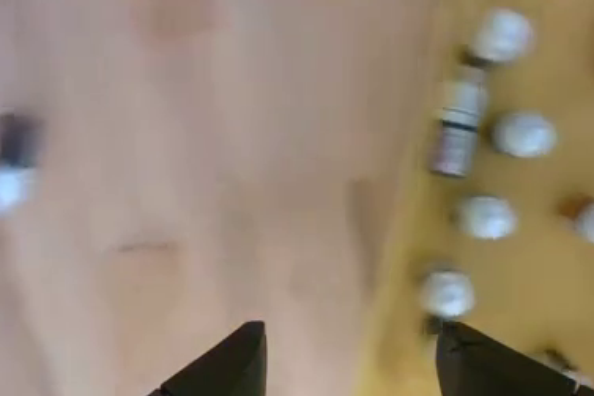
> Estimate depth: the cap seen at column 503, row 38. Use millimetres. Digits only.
194
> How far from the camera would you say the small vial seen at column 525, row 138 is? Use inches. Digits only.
7.9
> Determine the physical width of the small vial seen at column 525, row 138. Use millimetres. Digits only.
18
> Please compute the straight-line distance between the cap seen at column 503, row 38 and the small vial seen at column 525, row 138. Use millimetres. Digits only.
39
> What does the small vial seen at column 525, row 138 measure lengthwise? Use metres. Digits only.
0.026
